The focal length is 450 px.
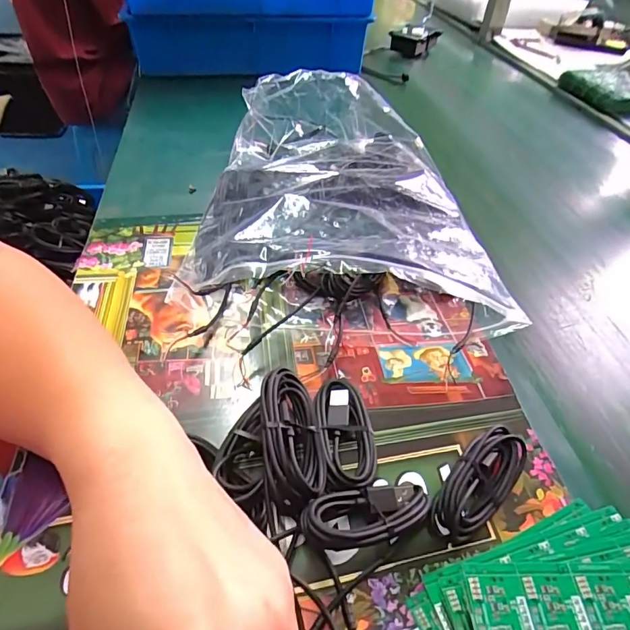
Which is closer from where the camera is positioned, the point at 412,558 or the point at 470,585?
the point at 470,585

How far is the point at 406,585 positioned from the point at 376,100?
0.450 meters

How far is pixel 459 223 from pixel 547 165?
412mm

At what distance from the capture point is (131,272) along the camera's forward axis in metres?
0.396

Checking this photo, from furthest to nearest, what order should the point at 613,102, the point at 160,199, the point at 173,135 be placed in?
the point at 613,102
the point at 173,135
the point at 160,199

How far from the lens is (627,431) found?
311mm

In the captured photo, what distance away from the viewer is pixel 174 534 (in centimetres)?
16.3

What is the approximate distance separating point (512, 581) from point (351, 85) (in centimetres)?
46.7

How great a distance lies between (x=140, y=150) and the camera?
57.5 centimetres

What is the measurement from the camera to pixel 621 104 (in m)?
0.727

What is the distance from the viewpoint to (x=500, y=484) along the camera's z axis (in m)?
0.263

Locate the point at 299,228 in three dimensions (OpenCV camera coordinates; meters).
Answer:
(-0.012, -0.068, 0.356)

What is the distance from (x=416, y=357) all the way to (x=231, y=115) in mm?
481

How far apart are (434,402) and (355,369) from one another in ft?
0.194

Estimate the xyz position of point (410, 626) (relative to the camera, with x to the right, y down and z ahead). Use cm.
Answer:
(4.6, 15.2, 21.8)

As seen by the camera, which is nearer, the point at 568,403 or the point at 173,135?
the point at 568,403

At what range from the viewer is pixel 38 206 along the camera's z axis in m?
0.741

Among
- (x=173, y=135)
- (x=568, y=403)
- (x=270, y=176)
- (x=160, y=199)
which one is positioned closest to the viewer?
(x=568, y=403)

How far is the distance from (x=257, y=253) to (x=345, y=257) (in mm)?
65

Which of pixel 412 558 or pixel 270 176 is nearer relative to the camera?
pixel 412 558

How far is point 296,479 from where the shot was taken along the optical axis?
0.779 feet

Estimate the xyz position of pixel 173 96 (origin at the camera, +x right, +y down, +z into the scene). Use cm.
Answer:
(-22.7, -35.2, 72.2)

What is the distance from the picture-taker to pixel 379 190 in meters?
0.409
